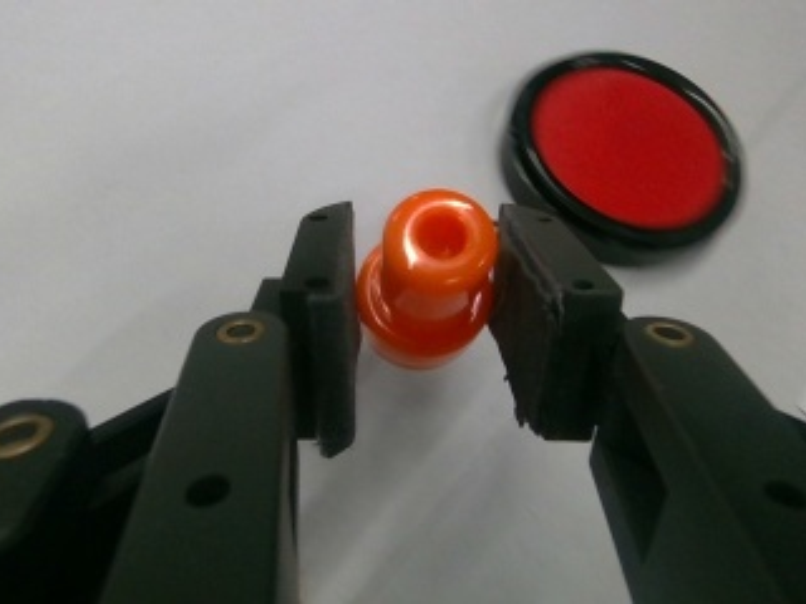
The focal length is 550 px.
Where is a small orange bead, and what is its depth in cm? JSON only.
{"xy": [426, 270], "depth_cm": 8.8}
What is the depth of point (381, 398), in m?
0.129
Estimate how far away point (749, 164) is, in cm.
17.0
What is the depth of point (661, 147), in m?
0.154
